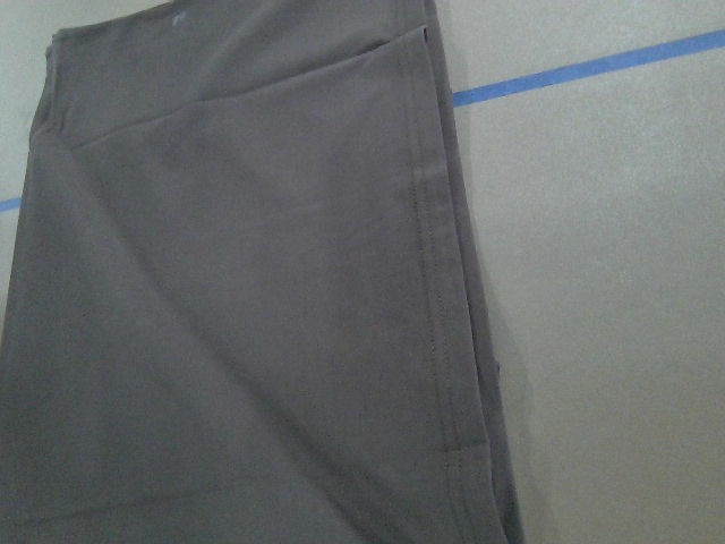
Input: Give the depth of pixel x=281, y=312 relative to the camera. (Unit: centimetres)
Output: 30.9 centimetres
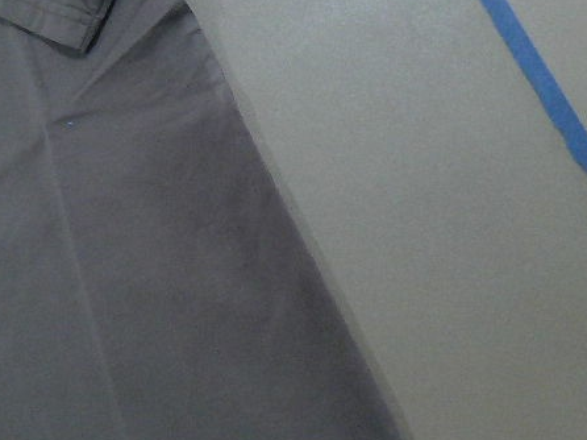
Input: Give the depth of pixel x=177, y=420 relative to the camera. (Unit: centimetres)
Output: 29.5 centimetres
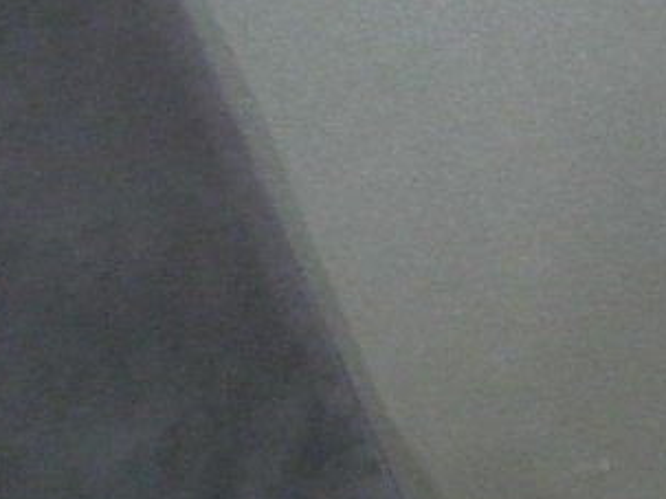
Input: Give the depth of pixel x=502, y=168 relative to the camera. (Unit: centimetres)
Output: 18.1 centimetres
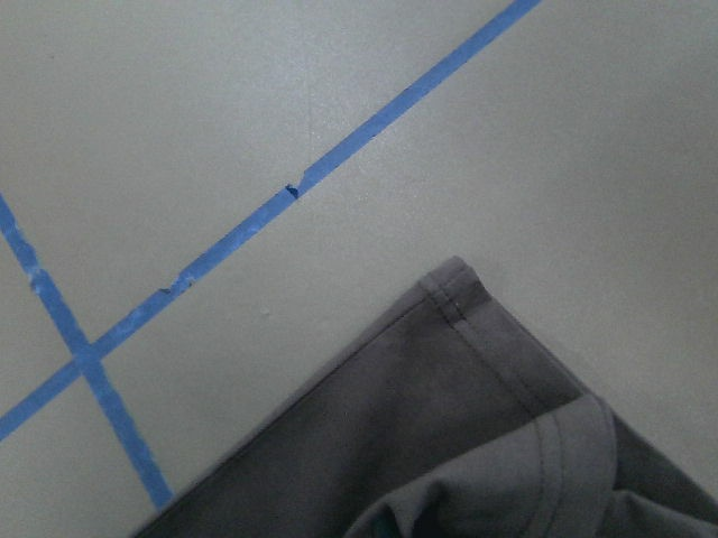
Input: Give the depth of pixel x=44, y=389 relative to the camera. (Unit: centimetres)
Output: 24.4 centimetres
